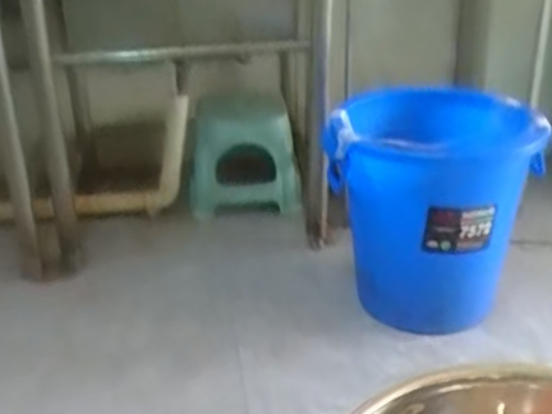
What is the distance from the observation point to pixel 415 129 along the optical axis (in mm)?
1508

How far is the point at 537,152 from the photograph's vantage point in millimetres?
1368

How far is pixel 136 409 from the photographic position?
4.692ft

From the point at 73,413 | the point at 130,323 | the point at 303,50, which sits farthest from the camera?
the point at 130,323

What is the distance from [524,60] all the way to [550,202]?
381 millimetres

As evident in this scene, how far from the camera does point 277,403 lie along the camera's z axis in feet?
4.57

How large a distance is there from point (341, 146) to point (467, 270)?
1.115ft

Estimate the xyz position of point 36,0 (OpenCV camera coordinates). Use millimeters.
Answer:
(-431, -371, 1366)

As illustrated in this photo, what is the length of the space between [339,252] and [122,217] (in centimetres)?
63.9

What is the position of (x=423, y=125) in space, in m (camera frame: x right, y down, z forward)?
(0.295, -0.162, 1.518)

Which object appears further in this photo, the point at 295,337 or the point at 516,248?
the point at 516,248

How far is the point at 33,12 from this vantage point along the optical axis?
1.44 m

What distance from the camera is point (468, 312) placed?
1.53 meters

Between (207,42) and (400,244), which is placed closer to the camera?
(400,244)

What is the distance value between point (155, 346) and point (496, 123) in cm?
81.4

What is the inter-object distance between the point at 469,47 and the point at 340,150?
1.02 m

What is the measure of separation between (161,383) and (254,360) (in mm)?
183

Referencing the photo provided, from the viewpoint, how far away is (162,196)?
2219mm

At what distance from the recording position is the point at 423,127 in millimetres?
1518

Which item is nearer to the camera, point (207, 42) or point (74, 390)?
point (74, 390)

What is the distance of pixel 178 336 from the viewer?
1487 mm

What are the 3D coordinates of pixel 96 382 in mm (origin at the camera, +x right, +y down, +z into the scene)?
(-345, 337, 1457)

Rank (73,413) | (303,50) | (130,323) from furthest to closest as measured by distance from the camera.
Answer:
(130,323)
(303,50)
(73,413)
